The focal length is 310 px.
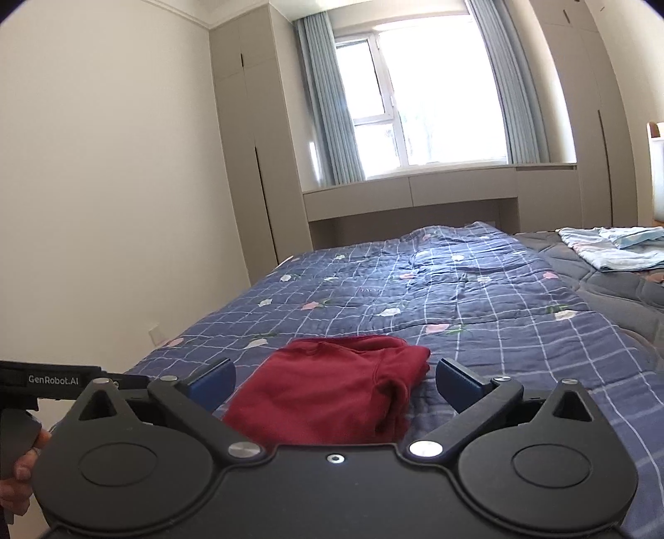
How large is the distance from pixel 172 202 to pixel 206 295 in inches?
23.70

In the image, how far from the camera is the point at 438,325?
52.7 cm

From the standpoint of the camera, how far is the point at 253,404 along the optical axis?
332 mm

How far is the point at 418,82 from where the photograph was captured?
2051mm

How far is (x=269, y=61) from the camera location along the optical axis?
5.552 ft

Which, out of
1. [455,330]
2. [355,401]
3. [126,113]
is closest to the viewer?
[355,401]

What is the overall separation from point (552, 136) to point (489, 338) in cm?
216.6

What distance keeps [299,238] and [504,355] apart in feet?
5.865

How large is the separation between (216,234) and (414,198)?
1.283m

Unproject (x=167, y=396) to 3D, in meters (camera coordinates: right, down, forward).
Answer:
(-0.048, 0.031, 0.074)

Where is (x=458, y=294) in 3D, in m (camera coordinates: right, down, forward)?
(0.261, 0.020, 0.634)

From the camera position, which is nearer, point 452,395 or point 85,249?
point 452,395

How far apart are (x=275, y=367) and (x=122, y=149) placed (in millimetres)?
1483

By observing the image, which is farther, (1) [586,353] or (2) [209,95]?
(2) [209,95]

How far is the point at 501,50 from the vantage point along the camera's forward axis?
159.5 centimetres

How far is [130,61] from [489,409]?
6.631 feet

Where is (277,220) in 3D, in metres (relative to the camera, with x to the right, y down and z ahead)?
(-0.408, -0.446, 2.061)

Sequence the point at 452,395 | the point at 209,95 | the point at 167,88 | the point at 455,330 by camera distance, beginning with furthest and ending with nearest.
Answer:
the point at 209,95 > the point at 167,88 > the point at 455,330 > the point at 452,395

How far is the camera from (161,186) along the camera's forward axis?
146.3cm

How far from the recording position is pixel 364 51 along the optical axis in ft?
6.843

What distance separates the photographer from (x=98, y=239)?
1.079 metres

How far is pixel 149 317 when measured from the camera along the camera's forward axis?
1.352 metres
